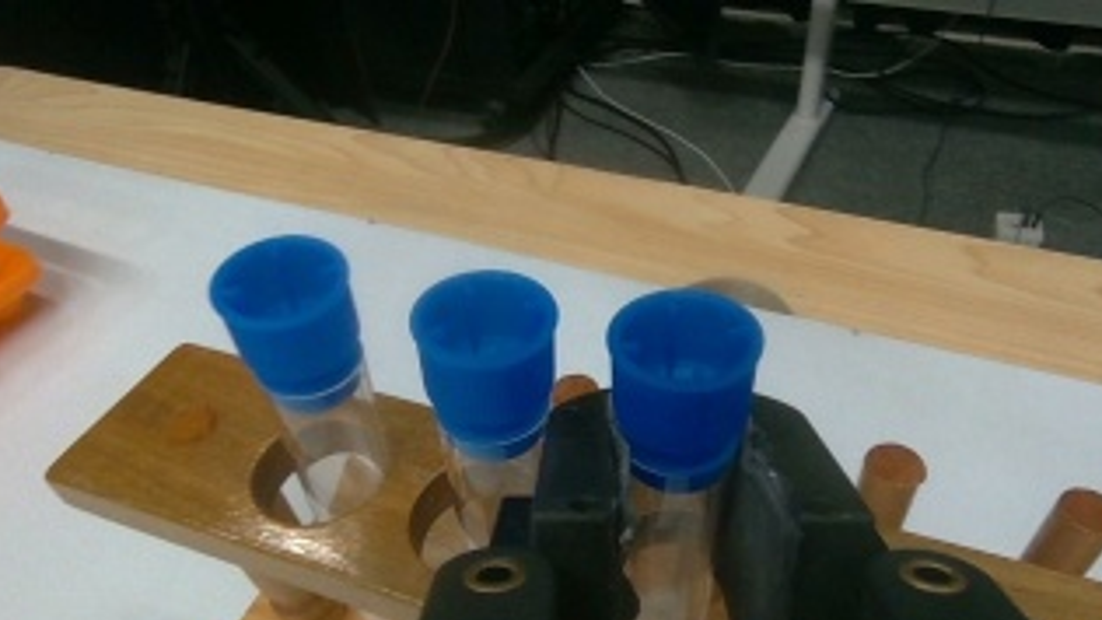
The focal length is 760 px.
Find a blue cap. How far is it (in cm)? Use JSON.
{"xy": [683, 341], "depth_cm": 7.6}
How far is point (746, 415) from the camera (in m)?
0.078
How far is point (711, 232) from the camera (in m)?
0.336
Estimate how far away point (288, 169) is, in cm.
39.6
